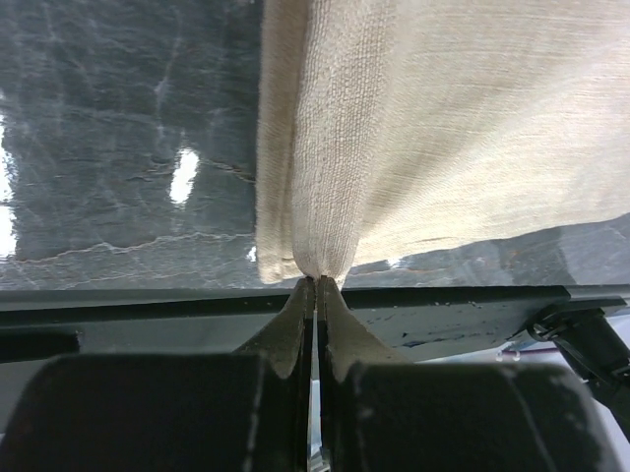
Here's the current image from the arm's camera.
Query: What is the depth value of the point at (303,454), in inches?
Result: 2.7 in
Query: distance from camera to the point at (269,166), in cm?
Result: 12.0 cm
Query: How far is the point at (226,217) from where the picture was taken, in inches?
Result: 5.3 in
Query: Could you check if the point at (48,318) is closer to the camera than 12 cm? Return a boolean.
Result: False
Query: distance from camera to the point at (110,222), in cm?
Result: 11.9 cm
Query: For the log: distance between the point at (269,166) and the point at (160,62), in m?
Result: 0.043 m
